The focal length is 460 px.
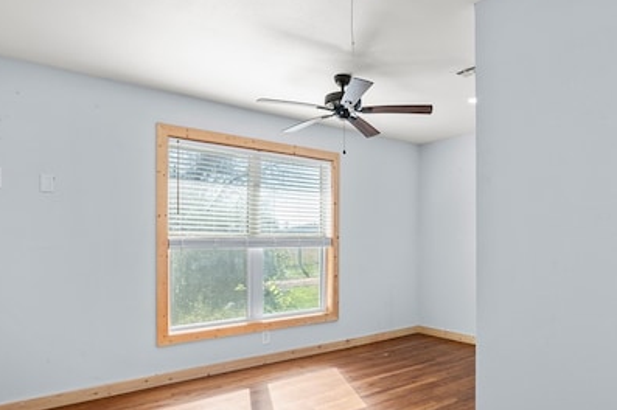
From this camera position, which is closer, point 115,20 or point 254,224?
point 115,20

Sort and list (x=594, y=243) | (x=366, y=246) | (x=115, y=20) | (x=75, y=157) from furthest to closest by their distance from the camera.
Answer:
(x=366, y=246) → (x=75, y=157) → (x=115, y=20) → (x=594, y=243)

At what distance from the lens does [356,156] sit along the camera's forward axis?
212 inches

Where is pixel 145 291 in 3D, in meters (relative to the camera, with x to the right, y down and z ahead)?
(-1.35, 0.73, 3.87)

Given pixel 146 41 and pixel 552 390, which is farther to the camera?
pixel 146 41

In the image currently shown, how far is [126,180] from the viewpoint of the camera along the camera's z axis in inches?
151

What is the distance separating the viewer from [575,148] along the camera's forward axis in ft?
6.60

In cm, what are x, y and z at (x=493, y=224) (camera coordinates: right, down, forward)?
(97, 10, 233)

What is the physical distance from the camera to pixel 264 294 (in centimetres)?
464

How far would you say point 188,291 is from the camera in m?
4.18

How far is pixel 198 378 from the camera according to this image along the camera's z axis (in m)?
4.03

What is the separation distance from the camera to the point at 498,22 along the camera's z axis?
2.39 metres

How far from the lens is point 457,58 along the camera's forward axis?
3244 mm

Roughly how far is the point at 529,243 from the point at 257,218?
9.56ft

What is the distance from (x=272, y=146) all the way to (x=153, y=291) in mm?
1794

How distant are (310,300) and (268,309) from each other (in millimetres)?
579

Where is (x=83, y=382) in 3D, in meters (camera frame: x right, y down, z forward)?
(-1.71, 1.37, 3.53)

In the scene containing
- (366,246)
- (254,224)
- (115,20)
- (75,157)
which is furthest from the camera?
(366,246)

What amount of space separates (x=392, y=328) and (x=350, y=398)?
2286 mm

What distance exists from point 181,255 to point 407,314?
3.10 m

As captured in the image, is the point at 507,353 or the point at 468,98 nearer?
the point at 507,353

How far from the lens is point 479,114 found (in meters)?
2.43

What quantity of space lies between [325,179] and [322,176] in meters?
0.05
